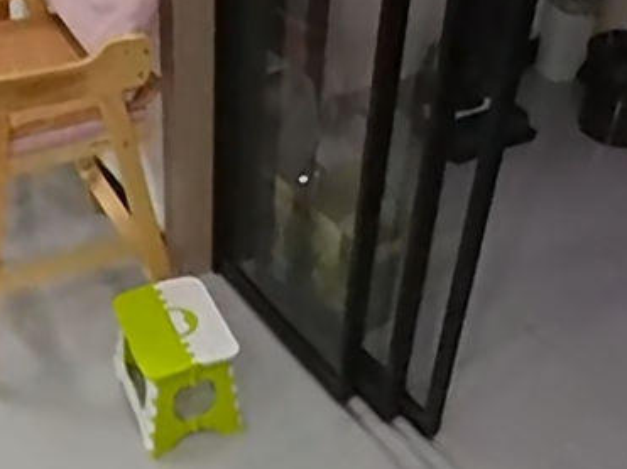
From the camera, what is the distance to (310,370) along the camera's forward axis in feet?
6.297

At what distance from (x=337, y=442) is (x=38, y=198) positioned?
1.108m

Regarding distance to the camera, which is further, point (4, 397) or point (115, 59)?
point (4, 397)

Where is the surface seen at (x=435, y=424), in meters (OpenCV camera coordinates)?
(0.235, 0.367, 1.860)

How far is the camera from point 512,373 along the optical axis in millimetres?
2029

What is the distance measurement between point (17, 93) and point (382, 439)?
91.5 cm

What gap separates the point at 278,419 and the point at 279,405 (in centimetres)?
2.8

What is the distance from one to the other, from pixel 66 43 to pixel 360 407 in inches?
36.42

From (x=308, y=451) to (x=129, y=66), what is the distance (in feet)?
2.575

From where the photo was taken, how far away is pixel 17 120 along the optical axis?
1.573m

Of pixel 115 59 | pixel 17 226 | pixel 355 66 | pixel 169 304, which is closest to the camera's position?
pixel 115 59

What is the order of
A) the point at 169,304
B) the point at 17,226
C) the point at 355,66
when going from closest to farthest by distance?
the point at 169,304 → the point at 355,66 → the point at 17,226

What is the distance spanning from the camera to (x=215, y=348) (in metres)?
1.681

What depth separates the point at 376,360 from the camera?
1.875 metres

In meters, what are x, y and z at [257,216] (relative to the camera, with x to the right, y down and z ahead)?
(-0.128, -0.041, 2.182)

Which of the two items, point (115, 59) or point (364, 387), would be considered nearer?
point (115, 59)

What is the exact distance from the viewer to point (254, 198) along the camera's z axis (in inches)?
85.01

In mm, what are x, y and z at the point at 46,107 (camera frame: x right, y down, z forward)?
(-448, -214, 1590)

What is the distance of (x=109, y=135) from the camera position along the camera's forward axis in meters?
1.691

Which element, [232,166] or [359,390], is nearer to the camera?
[359,390]

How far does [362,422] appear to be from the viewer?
1850 mm

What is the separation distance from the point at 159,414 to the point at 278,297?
1.443 ft

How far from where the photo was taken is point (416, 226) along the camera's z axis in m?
1.748
